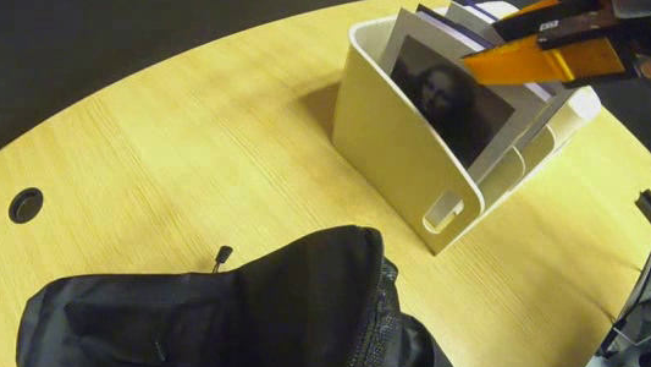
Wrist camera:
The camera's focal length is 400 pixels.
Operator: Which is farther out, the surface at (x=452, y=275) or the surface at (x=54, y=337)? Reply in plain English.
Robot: Of the surface at (x=452, y=275) and the surface at (x=54, y=337), the camera is farther from the surface at (x=452, y=275).
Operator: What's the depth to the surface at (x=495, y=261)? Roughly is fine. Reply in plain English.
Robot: The surface at (x=495, y=261) has a depth from the camera of 0.46 metres.
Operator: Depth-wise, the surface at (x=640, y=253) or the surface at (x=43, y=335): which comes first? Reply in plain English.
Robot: Comparing how far the surface at (x=640, y=253) and the surface at (x=43, y=335) are from the camera, the nearer is the surface at (x=43, y=335).
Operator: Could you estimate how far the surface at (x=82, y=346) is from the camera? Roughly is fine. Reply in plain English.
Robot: From where the picture was taken, the surface at (x=82, y=346) is about 0.28 metres away.
